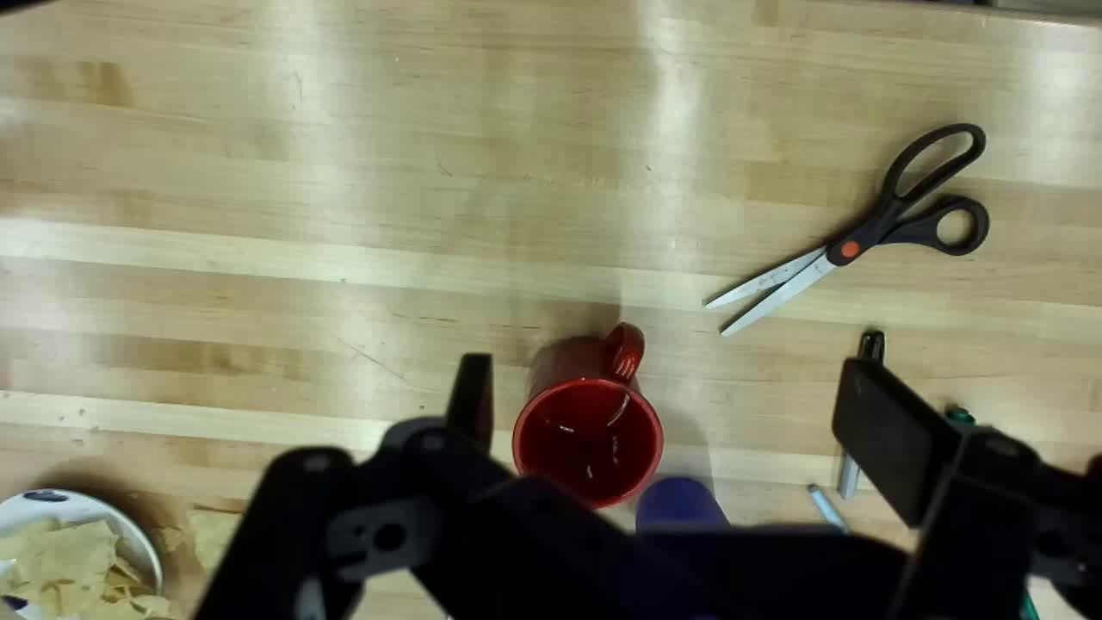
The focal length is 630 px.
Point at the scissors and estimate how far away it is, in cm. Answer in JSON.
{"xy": [848, 246], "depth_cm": 41.0}
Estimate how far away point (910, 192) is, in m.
0.40
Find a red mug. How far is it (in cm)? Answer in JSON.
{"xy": [587, 439], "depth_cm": 44.7}
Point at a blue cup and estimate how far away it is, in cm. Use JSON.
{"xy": [681, 503], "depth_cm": 44.8}
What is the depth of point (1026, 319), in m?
0.44
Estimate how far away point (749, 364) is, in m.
0.45
